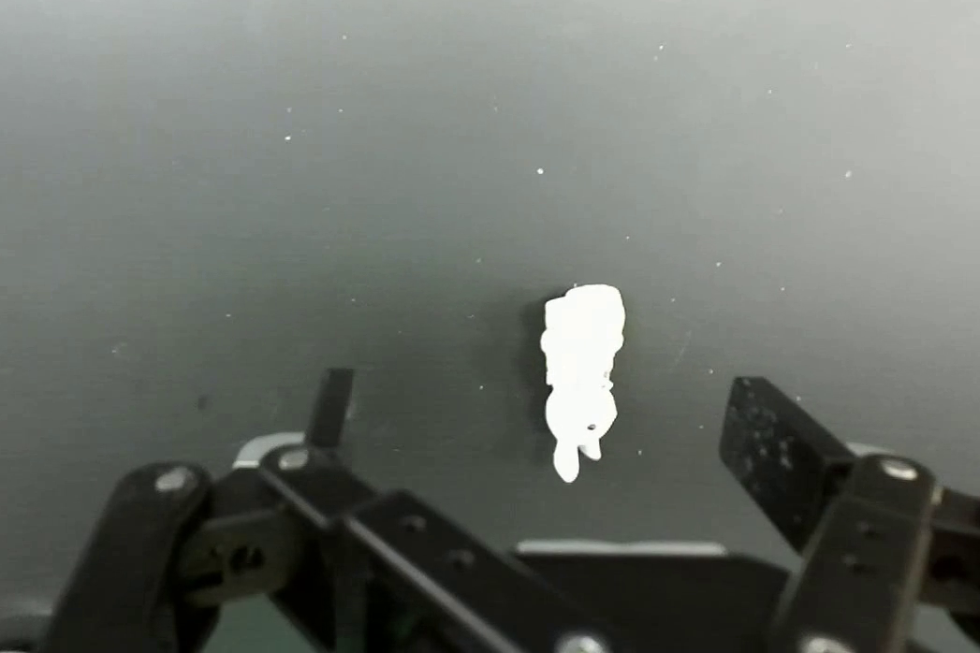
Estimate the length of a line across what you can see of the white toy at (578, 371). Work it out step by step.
Real size ≈ 9.9 cm
Opposite edges: (570, 482), (586, 285)
Size in the image = √((586 − 570)² + (482 − 285)²) = 198 px
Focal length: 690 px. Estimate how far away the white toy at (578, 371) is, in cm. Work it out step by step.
Distance from the camera = focal length × real size ÷ size in the image = 690 × 9.9 ÷ 198 = 34.5 cm
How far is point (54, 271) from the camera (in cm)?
34.9
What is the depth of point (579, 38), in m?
0.31
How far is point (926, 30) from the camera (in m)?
0.30
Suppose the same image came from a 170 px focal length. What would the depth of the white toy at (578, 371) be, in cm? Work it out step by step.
Distance from the camera = focal length × real size ÷ size in the image = 170 × 9.9 ÷ 198 = 8.5 cm
